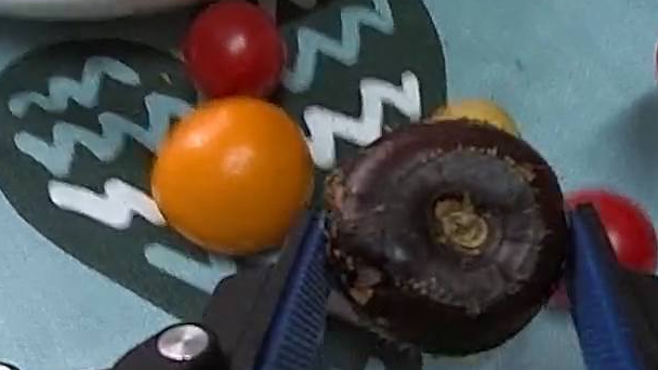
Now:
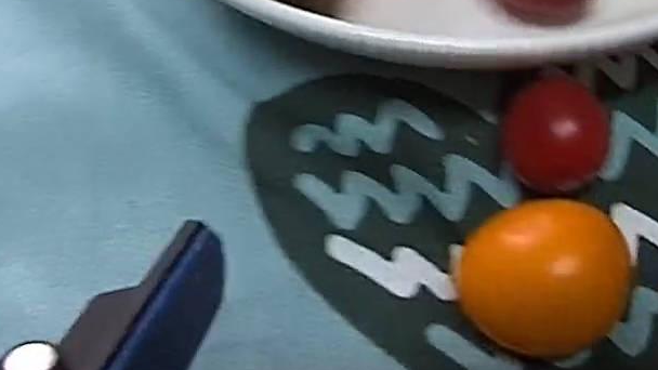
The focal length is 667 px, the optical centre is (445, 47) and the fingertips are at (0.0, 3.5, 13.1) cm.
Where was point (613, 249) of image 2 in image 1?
[284, 130]
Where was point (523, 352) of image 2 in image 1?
[231, 251]
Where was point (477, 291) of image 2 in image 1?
[170, 199]
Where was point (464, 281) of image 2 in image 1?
[160, 194]
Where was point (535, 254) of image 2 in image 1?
[211, 150]
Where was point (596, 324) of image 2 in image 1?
[282, 206]
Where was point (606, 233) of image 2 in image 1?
[277, 118]
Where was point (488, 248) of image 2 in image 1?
[171, 156]
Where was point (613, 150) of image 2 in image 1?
[299, 63]
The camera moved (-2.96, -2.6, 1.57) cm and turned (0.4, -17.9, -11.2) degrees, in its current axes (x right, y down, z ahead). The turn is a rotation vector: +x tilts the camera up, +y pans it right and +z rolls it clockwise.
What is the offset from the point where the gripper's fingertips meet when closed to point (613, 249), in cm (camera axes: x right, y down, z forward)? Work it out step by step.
In image 1: (284, 130)
Lens distortion: too large to triangulate
Estimated depth ≈ 13.6 cm
Right of the camera ≈ 3.6 cm
Down from the camera ≈ 4.4 cm
Offset = (right, down, depth) - fingertips = (3.6, 4.4, 13.6) - (0.0, 3.5, 13.1) = (3.6, 0.9, 0.5) cm
Is that point where the fingertips would close? maybe
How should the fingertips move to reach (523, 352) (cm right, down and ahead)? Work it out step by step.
In image 1: (231, 251)
Lens distortion: too large to triangulate
Estimated depth ≈ 13.5 cm
Right of the camera ≈ 1.7 cm
Down from the camera ≈ 6.7 cm
Offset = (right, down, depth) - fingertips = (1.7, 6.7, 13.5) - (0.0, 3.5, 13.1) = (1.7, 3.2, 0.4) cm
Is that point where the fingertips would close? no
